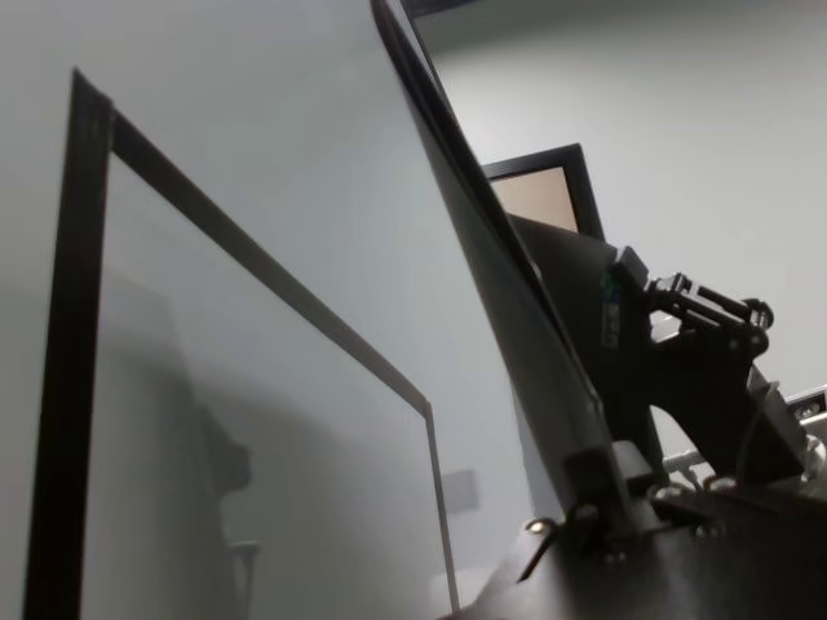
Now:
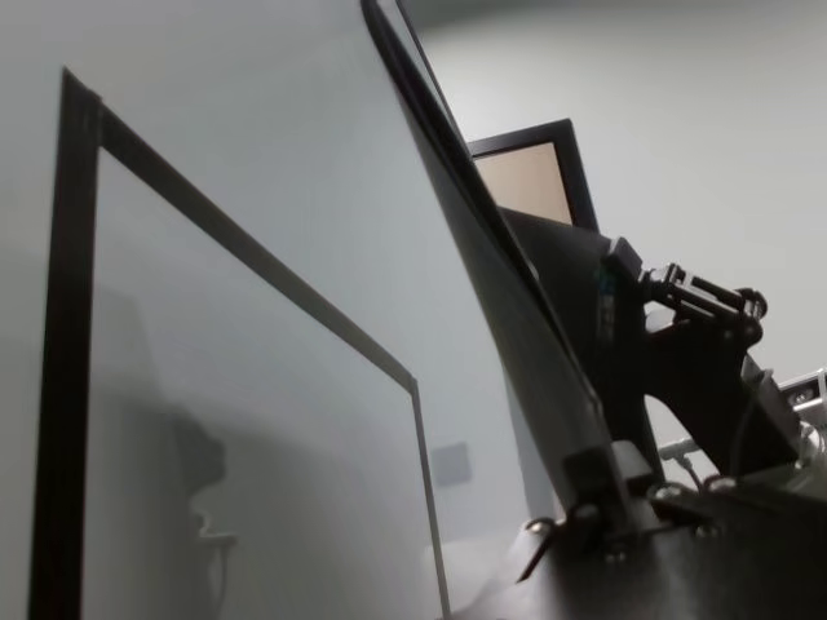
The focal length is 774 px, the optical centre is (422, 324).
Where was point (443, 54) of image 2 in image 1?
[456, 79]
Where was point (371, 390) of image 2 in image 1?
[383, 410]
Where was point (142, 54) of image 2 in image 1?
[156, 60]
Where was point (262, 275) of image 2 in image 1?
[274, 289]
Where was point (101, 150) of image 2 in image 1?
[111, 155]
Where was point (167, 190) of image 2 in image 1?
[178, 199]
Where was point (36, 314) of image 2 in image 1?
[39, 322]
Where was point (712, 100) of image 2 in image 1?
[723, 125]
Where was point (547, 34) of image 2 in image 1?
[557, 60]
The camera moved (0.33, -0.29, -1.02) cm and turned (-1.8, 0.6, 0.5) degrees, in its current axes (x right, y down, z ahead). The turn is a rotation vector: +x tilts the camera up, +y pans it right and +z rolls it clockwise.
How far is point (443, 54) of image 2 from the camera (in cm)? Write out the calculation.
Same point in image 1: (456, 79)
Lens distortion: small
With the camera's turn undone = (456, 79) rotated by (1.8, -0.6, -0.5) degrees = (446, 52)
Disparity in x = 446 - 443 = 3 px, too small to triangulate
Estimated depth ≈ 208.4 cm
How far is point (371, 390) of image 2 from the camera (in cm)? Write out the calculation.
Same point in image 1: (383, 410)
Lens distortion: small
With the camera's turn undone = (383, 410) rotated by (1.8, -0.6, -0.5) degrees = (376, 386)
Disparity in x = 376 - 371 = 5 px, too small to triangulate
Estimated depth ≈ 40.9 cm
